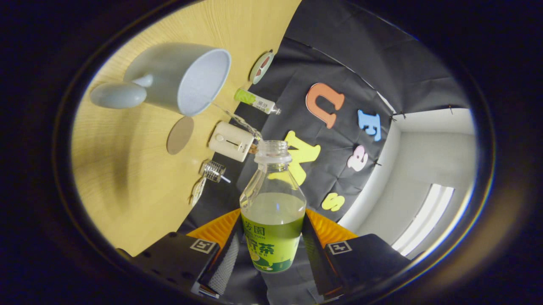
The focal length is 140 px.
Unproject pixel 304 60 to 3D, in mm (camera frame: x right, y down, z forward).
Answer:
(197, -727, 677)

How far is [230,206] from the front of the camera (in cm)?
88.8

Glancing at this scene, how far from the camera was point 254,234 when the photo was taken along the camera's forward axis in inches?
4.02

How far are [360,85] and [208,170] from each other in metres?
1.254

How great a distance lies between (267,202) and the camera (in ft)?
0.337

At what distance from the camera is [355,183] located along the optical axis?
1082mm

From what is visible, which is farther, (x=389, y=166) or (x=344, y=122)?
(x=389, y=166)

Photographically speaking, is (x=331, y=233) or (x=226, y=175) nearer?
(x=331, y=233)

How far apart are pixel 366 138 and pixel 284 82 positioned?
32.94 inches

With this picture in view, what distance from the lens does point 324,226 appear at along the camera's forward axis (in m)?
0.095

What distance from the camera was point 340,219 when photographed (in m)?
1.180

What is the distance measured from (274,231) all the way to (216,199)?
909mm

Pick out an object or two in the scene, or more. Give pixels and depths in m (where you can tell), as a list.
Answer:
- round flat coaster (180, 134)
- cup (182, 80)
- round dish (261, 67)
- bottle (273, 212): 0.099 m
- small cream box (231, 141)
- wooden table (127, 190)

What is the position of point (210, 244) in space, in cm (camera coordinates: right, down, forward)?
(-4.3, 6.7, 6.2)

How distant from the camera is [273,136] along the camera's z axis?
826 mm

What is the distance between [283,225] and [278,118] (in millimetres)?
768

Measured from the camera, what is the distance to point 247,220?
105mm

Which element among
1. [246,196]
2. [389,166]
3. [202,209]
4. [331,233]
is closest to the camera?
[331,233]
